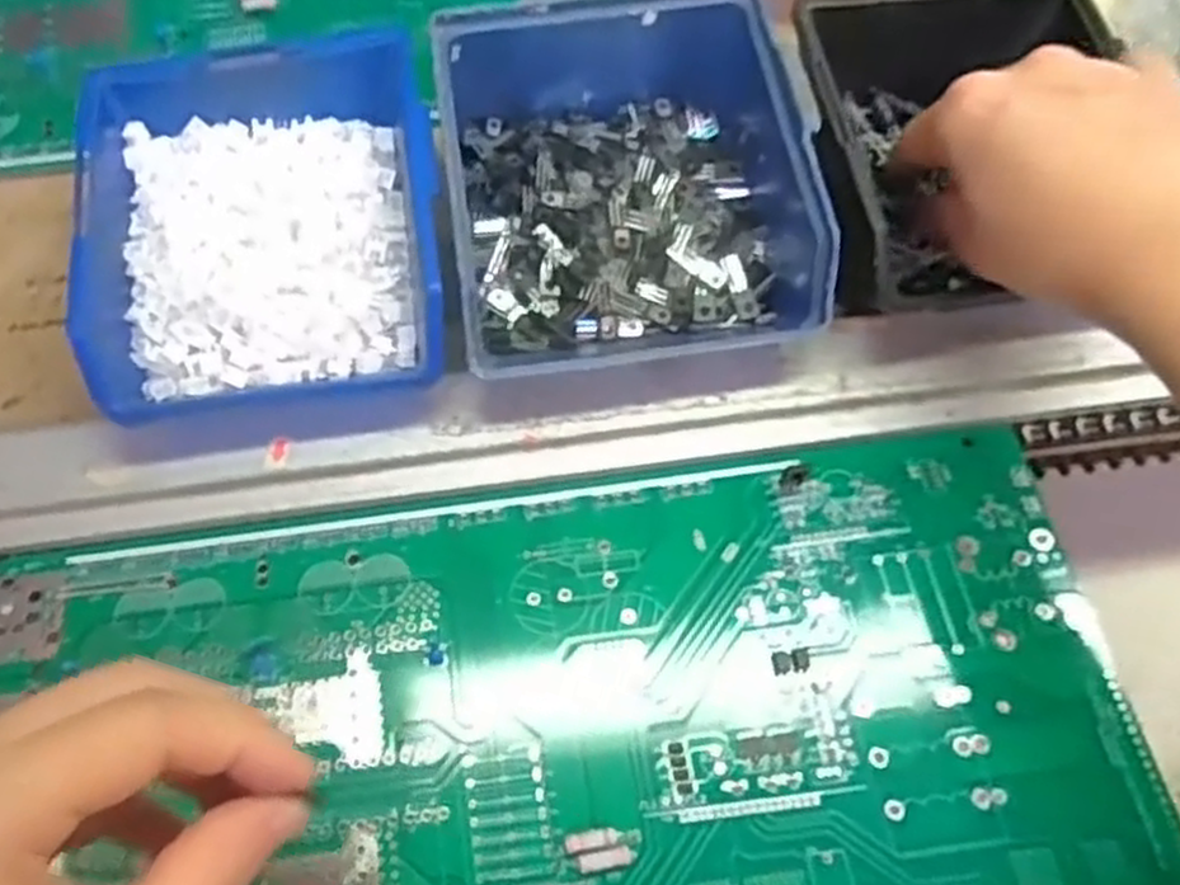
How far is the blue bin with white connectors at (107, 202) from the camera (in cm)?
34.2
